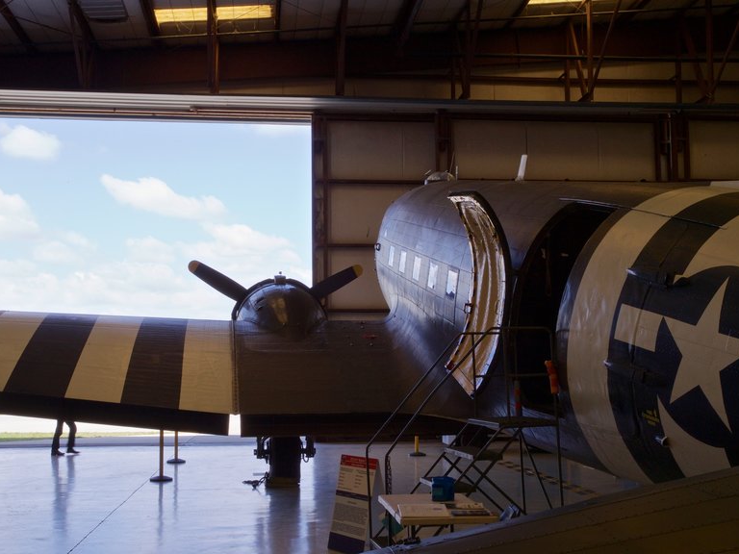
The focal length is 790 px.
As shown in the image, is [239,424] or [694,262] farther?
[239,424]

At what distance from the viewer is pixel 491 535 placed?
8.01 ft

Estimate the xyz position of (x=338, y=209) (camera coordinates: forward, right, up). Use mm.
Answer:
(19394, -767, 1657)

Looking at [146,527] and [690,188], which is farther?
[146,527]

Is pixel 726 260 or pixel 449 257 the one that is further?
pixel 449 257

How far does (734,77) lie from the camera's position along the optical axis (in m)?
21.6

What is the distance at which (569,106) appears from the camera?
18.3 meters

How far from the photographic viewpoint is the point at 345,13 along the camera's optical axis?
1660 cm

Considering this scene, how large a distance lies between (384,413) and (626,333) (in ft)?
13.3

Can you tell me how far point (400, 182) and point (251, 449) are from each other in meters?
7.35

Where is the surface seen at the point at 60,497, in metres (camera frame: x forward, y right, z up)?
(11.04, -4.34, -3.09)

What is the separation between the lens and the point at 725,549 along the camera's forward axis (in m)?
1.88

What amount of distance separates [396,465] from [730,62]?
544 inches

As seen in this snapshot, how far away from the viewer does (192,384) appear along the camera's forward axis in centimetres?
889

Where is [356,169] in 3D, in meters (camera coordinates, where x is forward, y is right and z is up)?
(19.56, -0.32, 2.64)

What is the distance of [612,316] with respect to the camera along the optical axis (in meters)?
5.80

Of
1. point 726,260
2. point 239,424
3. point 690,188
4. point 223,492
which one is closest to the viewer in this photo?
point 726,260

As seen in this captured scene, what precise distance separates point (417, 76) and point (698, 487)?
1916 centimetres

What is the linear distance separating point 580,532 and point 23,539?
779 centimetres

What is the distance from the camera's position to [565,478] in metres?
13.4

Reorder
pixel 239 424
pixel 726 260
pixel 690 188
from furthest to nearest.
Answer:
pixel 239 424
pixel 690 188
pixel 726 260

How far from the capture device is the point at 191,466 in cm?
1446

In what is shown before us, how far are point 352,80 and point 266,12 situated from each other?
10.1 feet
